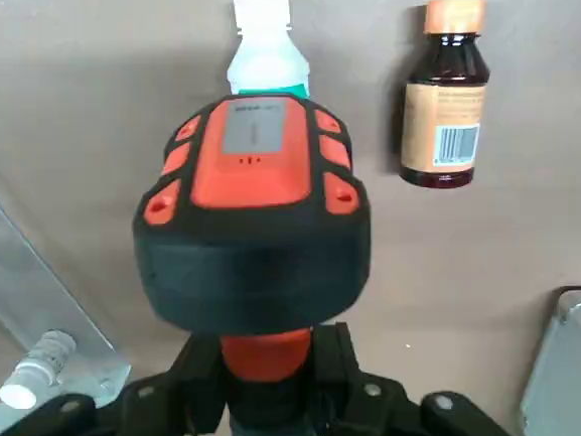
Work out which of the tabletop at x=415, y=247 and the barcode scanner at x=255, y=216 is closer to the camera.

the barcode scanner

